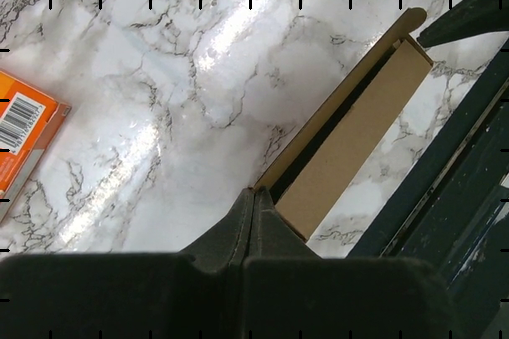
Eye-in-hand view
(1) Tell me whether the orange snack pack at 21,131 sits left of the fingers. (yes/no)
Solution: Yes.
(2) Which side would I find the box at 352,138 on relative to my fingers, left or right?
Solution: right
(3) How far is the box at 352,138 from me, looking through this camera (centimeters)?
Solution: 16.5
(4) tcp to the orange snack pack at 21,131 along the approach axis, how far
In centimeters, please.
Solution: 5.9
